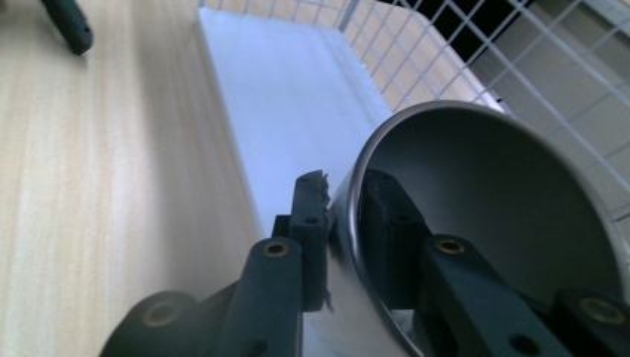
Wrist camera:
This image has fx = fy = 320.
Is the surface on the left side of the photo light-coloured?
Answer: Yes, it is.
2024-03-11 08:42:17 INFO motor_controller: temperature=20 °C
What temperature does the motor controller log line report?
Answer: The log line reports a temperature of 20 °C.
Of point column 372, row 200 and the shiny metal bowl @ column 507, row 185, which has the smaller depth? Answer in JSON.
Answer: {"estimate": "point column 372, row 200"}
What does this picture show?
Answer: A black robotic gripper holds the rim of a grey metal container above a light wood-grain surface, next to a white wire rack or basket.
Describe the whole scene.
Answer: A close-up view shows black gripper jaws pinching the rim of a round, hollow metal container. Behind it are a flat white panel and a white wire grid, with a pale wood-grain surface on the left. Part of a dark object is visible in the upper left corner.
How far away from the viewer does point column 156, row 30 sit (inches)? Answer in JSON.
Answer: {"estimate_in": 10.6}
